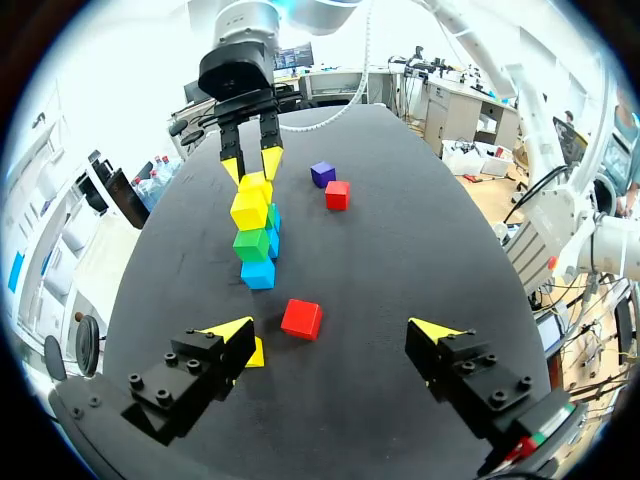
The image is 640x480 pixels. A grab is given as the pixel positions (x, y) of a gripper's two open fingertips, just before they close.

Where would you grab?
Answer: [[321, 198], [355, 200]]

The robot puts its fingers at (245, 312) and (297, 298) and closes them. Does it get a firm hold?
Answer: No

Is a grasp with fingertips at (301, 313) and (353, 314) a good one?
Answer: No

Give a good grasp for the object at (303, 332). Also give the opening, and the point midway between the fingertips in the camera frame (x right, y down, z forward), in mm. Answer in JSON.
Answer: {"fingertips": [[280, 317], [330, 328]], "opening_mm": 54, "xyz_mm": [-26, 80, 204]}

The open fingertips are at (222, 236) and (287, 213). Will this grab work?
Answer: Yes

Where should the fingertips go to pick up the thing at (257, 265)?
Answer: [[233, 236], [285, 192]]

